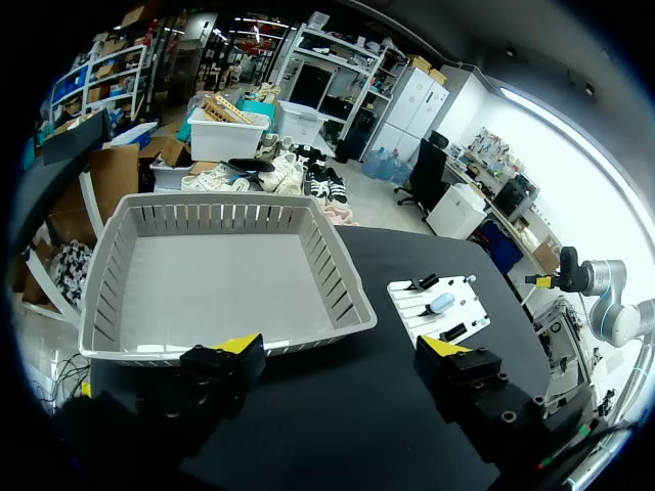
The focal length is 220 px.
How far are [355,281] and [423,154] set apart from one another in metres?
2.56

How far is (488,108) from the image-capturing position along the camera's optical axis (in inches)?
98.45

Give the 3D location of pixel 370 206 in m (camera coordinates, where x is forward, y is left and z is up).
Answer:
(2.361, -0.318, 0.578)

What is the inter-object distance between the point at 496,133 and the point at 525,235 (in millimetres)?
1935

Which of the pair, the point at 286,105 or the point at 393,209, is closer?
the point at 286,105

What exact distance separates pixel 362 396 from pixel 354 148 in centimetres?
341.4

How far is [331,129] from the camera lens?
2.81m

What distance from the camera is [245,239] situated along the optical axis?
0.34m

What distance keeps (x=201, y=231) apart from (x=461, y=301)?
558 millimetres

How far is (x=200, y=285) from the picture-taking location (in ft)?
0.84

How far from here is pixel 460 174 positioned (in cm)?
270.8

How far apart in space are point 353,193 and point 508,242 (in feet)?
6.99

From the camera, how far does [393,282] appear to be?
1.337ft

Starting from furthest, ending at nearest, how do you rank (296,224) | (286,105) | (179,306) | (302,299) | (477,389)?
(286,105) > (296,224) > (302,299) > (179,306) > (477,389)

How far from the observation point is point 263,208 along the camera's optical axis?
332 mm

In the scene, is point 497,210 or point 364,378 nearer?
point 364,378

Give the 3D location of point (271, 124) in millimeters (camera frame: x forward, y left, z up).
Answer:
(1100, 438, 825)

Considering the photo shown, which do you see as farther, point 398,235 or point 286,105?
point 286,105

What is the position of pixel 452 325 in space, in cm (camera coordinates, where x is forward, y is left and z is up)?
(39.2, -22.9, -14.1)

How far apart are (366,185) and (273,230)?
2.56 metres

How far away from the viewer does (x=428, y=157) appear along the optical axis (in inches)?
86.90

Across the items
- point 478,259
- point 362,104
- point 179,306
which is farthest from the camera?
point 362,104

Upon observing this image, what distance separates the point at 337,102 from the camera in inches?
98.50
